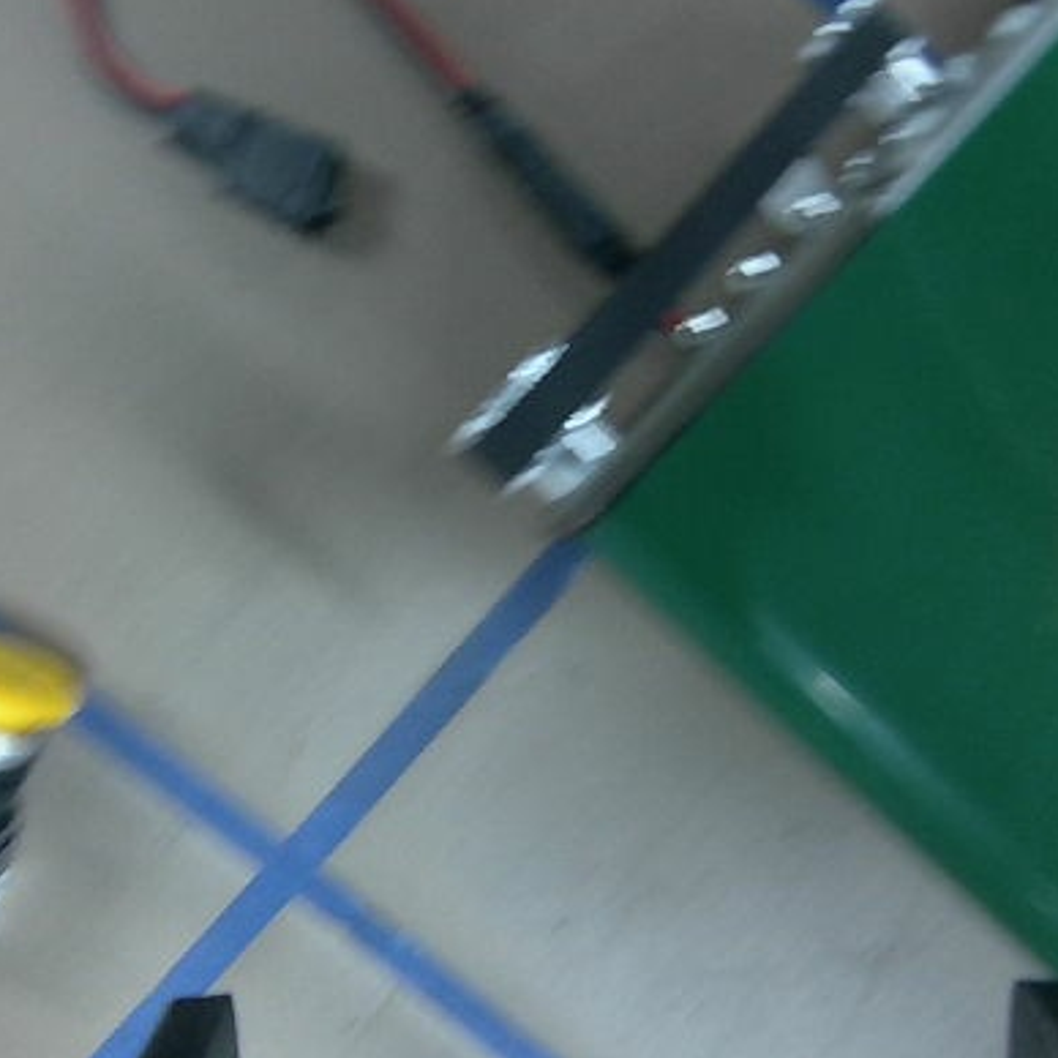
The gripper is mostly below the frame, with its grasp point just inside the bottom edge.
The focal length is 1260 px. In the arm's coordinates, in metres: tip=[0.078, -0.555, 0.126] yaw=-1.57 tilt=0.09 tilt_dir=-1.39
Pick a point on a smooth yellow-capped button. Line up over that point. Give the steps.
Smooth yellow-capped button: at (1, 683)
Going straight down, the gripper lands at: (520, 757)
Offset right in the picture ~ -0.113 m
Offset up in the picture ~ 0.023 m
Picture right, in the arm's axes = (cos(yaw), sin(yaw)) = (cos(-1.57), sin(-1.57)) = (0.001, -1.000)
Picture up, in the arm's axes = (-sin(yaw), cos(yaw)) = (1.000, 0.001)
Move = offset right * picture right + offset up * picture up = -0.113 * (0.001, -1.000) + 0.023 * (1.000, 0.001) = (0.023, 0.113) m
New position = tip + move = (0.078, -0.555) + (0.023, 0.113) = (0.101, -0.442) m
Distance to move = sqrt(0.023**2 + 0.113**2) = 0.115 m
Lined up before moving (within 0.02 m)? 0.115 >= 0.02, so no
